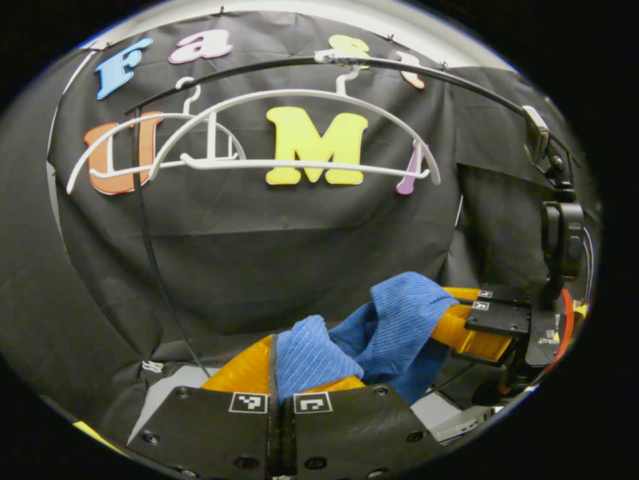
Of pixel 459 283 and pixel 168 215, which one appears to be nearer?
pixel 168 215

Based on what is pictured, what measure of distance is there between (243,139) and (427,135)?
2.237 feet

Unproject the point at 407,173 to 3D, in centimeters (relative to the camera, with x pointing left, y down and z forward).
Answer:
(-11.4, -9.3, 24.1)

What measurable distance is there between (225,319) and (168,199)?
565 mm

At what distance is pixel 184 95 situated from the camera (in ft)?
1.260

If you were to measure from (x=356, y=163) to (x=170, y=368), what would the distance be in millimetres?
1332

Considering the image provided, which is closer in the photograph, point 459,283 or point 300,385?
point 300,385

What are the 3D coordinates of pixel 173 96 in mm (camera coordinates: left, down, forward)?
(398, -493, 370)

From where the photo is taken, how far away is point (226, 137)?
1.649ft

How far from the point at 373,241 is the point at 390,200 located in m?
0.191

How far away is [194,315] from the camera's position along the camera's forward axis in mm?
682

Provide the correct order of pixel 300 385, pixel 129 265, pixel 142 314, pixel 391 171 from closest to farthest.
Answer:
pixel 300 385, pixel 391 171, pixel 129 265, pixel 142 314

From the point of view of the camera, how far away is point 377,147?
69.1 centimetres

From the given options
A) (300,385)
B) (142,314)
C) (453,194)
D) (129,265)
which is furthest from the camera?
(453,194)

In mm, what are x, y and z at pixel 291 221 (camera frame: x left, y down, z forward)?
(90, -70, 680)

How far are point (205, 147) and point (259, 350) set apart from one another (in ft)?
2.006

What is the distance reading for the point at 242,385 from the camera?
0.071m

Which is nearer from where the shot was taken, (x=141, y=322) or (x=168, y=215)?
(x=168, y=215)

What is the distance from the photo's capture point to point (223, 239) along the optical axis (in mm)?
619

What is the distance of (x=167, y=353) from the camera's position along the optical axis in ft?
2.205

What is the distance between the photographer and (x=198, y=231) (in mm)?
579

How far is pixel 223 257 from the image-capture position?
64.2 cm

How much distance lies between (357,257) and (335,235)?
0.516ft
